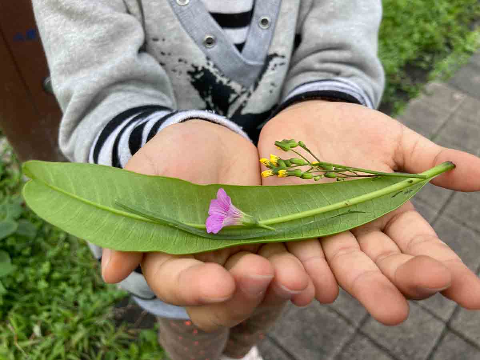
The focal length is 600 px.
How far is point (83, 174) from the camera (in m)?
0.240
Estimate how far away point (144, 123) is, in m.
0.262
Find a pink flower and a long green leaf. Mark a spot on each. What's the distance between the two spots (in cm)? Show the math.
Pink flower: pixel (225, 213), depth ≈ 23.9 cm
Long green leaf: pixel (190, 207), depth ≈ 24.5 cm
Gap in the image plane ≈ 1.4 cm
Depth gap = 24.5 - 23.9 = 0.6 cm
Total distance = sqrt(gap in the image plane^2 + depth gap^2) = sqrt(1.4^2 + 0.6^2) = 1.5 cm
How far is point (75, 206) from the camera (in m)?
0.236
